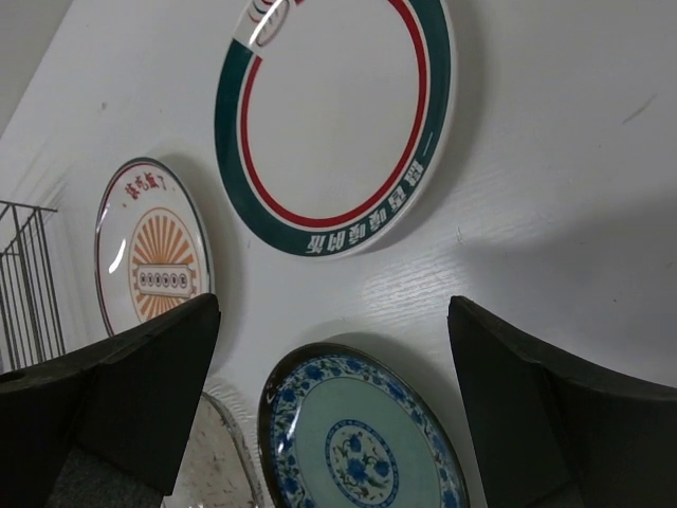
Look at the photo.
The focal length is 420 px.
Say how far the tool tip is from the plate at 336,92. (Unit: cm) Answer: 14.5 centimeters
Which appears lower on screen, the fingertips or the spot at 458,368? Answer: the spot at 458,368
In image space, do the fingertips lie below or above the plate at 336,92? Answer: below
